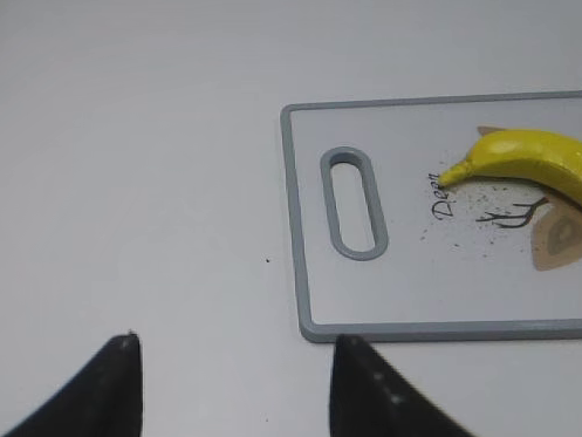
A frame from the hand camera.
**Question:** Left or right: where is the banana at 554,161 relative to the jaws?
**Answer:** right

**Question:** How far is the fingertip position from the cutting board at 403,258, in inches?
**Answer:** 11.9 inches

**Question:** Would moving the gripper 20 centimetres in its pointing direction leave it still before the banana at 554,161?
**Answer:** yep

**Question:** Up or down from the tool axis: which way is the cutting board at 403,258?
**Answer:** down

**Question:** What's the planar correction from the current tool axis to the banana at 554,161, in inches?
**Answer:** 9.0 inches right, 1.1 inches down

